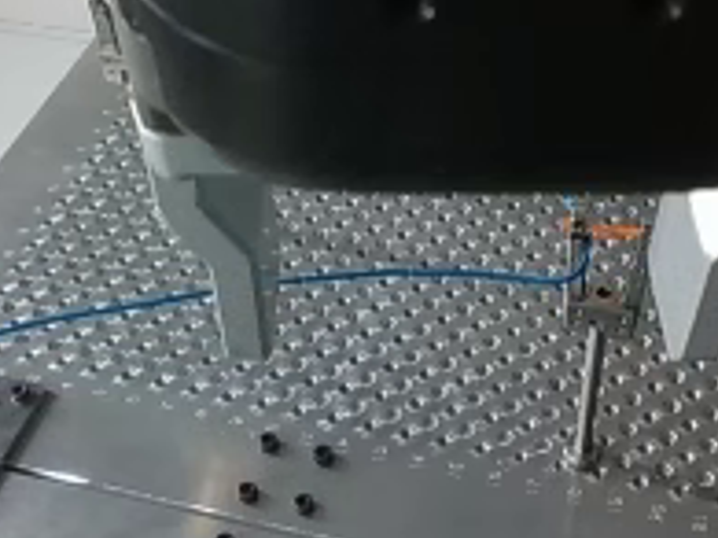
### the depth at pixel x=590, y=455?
0.566m.

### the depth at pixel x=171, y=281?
0.671m.

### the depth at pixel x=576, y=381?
0.599m.

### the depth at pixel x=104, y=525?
0.559m.

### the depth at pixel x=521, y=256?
0.666m.

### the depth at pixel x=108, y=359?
0.632m.

